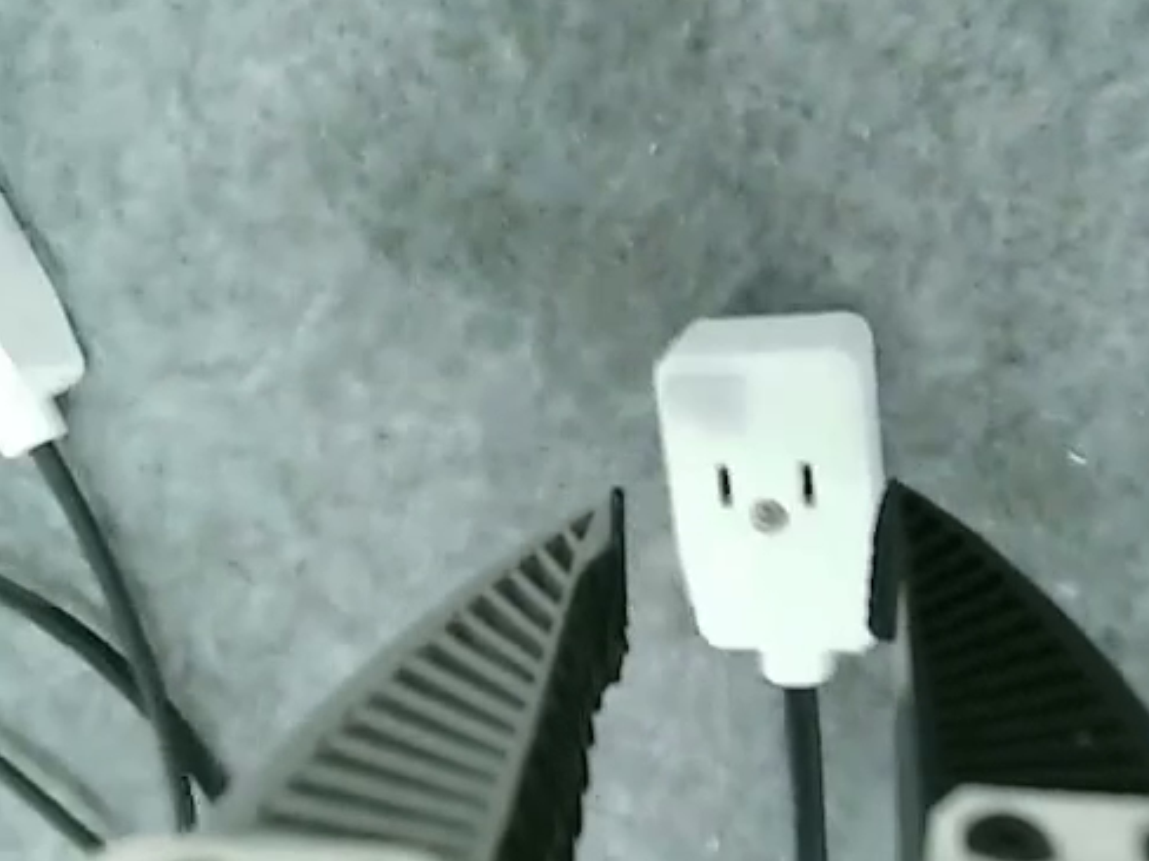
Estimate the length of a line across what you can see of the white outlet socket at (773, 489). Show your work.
Real size ≈ 6.3 cm
Opposite edges: (760, 316), (788, 687)
Apparent size = √((788 − 760)² + (687 − 316)²) = 372 px
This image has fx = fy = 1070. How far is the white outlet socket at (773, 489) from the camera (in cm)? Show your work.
Depth = focal length × real size / apparent size = 1070 × 6.3 / 372 = 18.1 cm
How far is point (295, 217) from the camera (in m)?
0.18
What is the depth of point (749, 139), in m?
0.16
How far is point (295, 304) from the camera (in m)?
0.19
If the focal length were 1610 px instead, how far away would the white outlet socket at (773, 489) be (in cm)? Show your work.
Depth = focal length × real size / apparent size = 1610 × 6.3 / 372 = 27.3 cm
